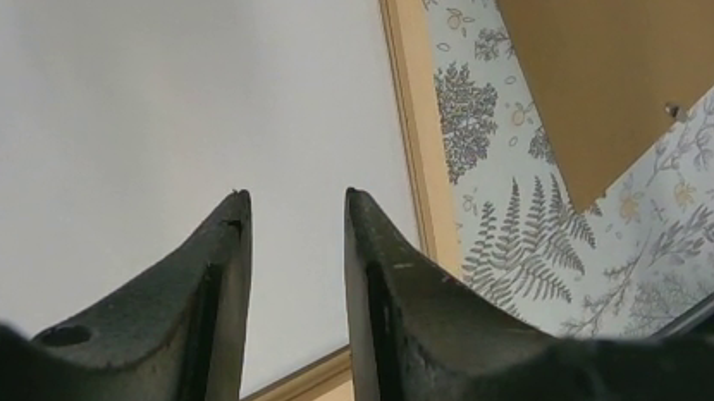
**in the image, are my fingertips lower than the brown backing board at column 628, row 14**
Yes.

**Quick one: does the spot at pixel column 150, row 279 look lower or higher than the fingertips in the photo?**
Lower.

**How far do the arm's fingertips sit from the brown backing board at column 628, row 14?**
Roughly 335 millimeters.

